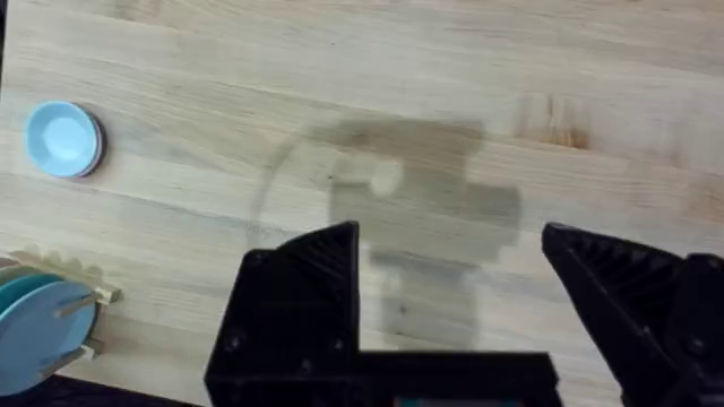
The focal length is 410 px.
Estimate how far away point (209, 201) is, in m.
0.453
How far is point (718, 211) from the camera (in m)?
0.412
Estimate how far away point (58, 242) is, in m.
0.473
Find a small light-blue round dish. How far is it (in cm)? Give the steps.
Location: (63, 139)
Opposite edges: (25, 139), (105, 139)
Span in pixels = 105 - 25 = 80 px
Real span ≈ 8.9 cm
Distance = focal length · real span / span in pixels = 410 · 8.9 / 80 = 45.6 cm
